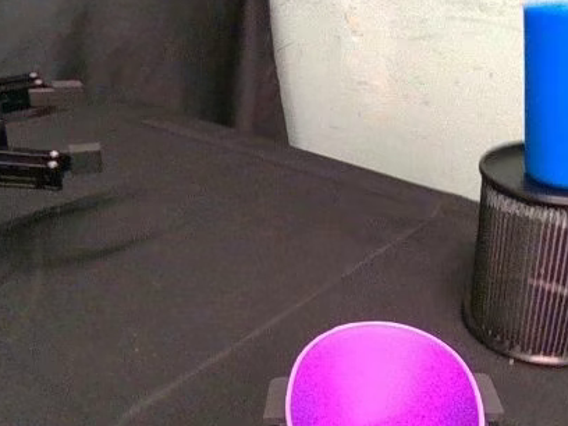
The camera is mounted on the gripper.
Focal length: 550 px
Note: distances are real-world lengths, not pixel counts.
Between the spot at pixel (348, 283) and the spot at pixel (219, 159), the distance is 28 centimeters.
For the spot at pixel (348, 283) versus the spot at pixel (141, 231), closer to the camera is the spot at pixel (348, 283).
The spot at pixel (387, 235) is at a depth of 42 centimeters.
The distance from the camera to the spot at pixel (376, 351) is 16 centimeters.
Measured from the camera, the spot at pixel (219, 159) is 60 centimeters away.
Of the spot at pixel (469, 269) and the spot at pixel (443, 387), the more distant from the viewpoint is the spot at pixel (469, 269).
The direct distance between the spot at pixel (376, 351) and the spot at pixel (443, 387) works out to 2 centimeters.
